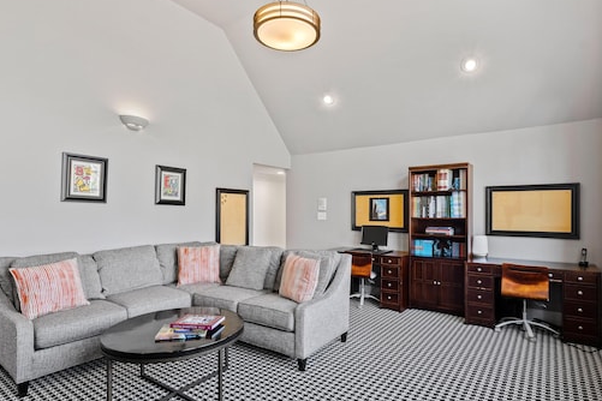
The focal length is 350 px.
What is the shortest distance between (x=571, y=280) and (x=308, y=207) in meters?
4.07

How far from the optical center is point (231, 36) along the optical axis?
201 inches

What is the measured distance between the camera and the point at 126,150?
4.27 meters

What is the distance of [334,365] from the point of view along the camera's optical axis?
9.79 feet

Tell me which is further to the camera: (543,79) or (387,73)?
(387,73)

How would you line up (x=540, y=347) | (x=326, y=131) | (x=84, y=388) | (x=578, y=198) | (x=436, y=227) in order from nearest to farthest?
(x=84, y=388) < (x=540, y=347) < (x=578, y=198) < (x=436, y=227) < (x=326, y=131)

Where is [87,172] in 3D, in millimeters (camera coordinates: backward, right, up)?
(-3880, -2298, 294)

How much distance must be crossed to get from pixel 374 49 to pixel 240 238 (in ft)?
10.9

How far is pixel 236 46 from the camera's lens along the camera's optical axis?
17.0ft

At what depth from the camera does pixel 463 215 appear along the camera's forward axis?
14.8 feet

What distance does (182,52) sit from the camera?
4.68m

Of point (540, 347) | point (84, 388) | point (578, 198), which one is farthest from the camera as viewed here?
point (578, 198)

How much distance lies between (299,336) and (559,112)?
389 centimetres

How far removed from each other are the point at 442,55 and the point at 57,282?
15.0 feet

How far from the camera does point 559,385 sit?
2.54m

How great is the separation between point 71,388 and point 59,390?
77 millimetres

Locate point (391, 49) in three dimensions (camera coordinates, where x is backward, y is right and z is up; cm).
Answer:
(-425, 109, 179)

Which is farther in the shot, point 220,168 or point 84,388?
point 220,168

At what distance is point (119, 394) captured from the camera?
99.8 inches

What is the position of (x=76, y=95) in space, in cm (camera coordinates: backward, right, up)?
(-381, -234, 109)

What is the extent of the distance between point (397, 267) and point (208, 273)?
8.23 feet

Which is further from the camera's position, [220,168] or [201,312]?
[220,168]

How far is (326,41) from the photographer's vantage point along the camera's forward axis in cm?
448
